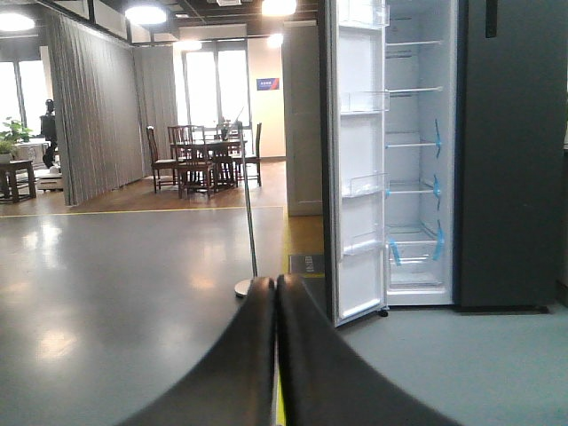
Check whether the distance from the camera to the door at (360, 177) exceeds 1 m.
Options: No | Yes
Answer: Yes
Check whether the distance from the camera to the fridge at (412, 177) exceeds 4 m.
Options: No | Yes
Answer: No
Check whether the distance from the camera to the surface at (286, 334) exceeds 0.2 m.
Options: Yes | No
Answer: No
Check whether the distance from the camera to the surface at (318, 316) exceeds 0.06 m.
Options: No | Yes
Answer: Yes
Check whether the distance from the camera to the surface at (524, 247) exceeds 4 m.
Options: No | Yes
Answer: No
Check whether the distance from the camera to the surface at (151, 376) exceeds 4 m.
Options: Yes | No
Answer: No
